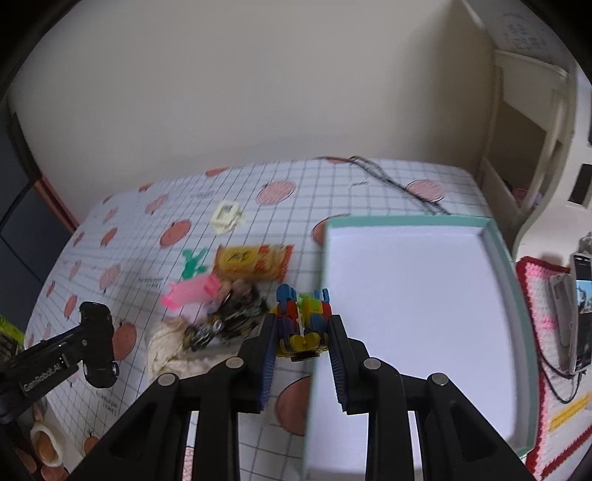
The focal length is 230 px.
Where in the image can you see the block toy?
(302,320)

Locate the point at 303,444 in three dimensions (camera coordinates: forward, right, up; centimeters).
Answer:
(15.2, 0.4, -16.5)

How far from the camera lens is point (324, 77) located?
342mm

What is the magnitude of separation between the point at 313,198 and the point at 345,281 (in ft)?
0.53

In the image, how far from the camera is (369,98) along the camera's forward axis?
1.170ft

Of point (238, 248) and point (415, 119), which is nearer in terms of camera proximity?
point (238, 248)

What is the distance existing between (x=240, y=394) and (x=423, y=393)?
2.57 inches

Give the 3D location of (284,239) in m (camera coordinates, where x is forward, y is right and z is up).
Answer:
(0.310, -0.021, 0.025)

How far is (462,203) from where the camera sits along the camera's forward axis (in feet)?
0.96

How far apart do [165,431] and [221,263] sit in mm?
243

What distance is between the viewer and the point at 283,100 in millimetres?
398

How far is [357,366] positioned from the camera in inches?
3.05

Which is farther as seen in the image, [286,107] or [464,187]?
[286,107]

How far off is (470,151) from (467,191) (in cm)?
16.8

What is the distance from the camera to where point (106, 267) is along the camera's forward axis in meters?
0.37

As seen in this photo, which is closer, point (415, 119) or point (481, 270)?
point (481, 270)

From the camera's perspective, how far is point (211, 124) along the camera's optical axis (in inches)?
18.29

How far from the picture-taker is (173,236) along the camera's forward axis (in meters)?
0.37
